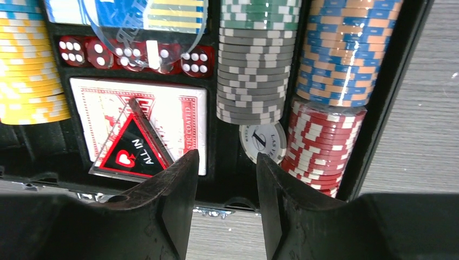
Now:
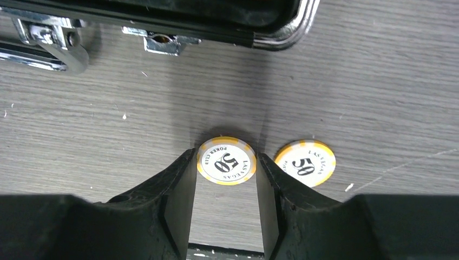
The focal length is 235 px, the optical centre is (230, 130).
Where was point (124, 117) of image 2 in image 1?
[229, 230]
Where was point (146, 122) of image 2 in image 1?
[243, 232]
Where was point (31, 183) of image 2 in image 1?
out of view
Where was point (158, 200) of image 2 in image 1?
on the gripper
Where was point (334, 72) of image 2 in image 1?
hidden
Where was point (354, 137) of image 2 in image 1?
hidden
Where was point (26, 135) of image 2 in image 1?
hidden
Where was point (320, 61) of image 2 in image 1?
hidden
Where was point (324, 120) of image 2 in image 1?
hidden
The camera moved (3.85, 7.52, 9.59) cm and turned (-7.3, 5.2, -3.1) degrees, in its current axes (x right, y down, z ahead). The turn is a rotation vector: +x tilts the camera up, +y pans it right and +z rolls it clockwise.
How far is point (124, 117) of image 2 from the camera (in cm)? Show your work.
In image 1: (229, 230)
Lens distortion: small
Without the rotation = (229, 230) rotated by (7.3, -5.2, 3.1) degrees = (204, 196)
Shift in x = 204 - 124 = 80 px
Pixels from centre = 204 - 230 = -26 px
Depth = (focal length * move right - pixels from centre * move ahead) / shift = (235 * 3.85 - (-26) * 9.59) / 80 = (904.75 - (-249.34)) / 80 = 1154.09 / 80 = 14.4 cm
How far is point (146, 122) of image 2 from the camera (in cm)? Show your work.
In image 1: (243, 232)
Lens distortion: small
Without the rotation = (243, 232) rotated by (7.3, -5.2, 3.1) degrees = (217, 198)
Shift in y = 198 - 122 = 76 px
Pixels from centre = 198 - 130 = 68 px
Depth = (focal length * move down - pixels from centre * move ahead) / shift = (235 * 7.52 - 68 * 9.59) / 76 = (1767.2 - 652.12) / 76 = 1115.08 / 76 = 14.7 cm
